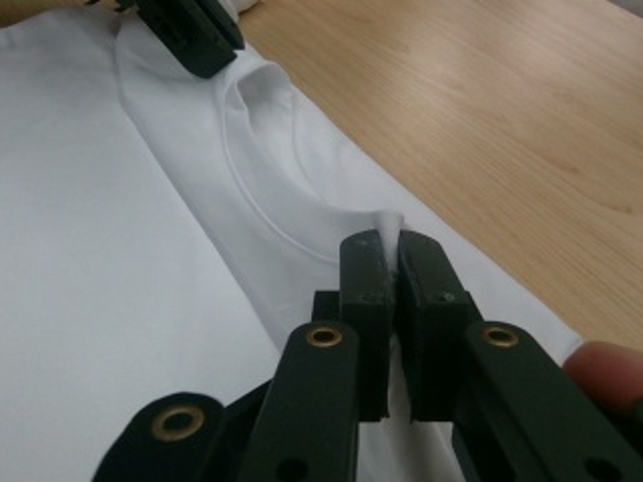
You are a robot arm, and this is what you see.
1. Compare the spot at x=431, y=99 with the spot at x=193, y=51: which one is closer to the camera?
spot at x=193, y=51
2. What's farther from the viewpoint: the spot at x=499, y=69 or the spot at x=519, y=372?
spot at x=499, y=69
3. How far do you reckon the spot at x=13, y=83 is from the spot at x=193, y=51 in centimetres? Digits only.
9.8
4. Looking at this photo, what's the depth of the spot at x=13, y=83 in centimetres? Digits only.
22.8
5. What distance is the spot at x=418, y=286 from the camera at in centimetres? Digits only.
8.1
